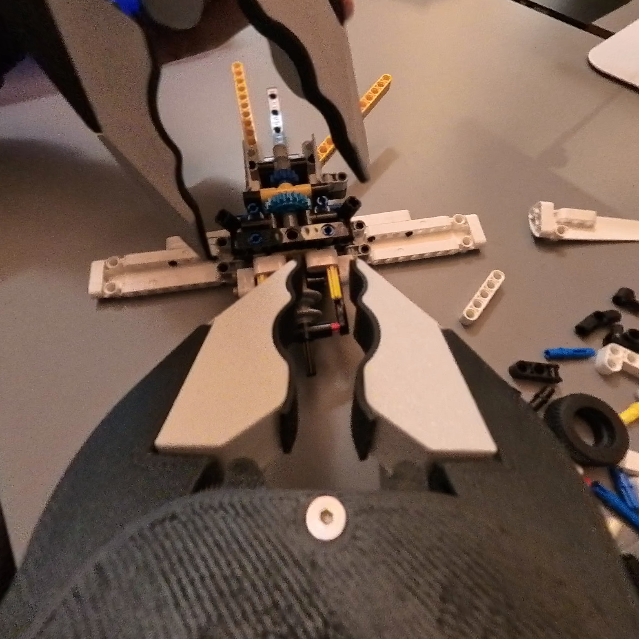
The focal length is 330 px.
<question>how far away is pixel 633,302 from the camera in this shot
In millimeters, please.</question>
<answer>Looks like 177 mm.</answer>
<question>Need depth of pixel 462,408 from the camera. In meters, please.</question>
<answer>The depth is 0.072 m.</answer>
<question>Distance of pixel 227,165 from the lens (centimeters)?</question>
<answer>23.8 cm, roughly.</answer>
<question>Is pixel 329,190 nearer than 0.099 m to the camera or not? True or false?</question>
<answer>False.</answer>
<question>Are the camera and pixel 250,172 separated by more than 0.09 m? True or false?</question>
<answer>True.</answer>
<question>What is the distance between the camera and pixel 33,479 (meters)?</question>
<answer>The depth is 0.158 m.</answer>
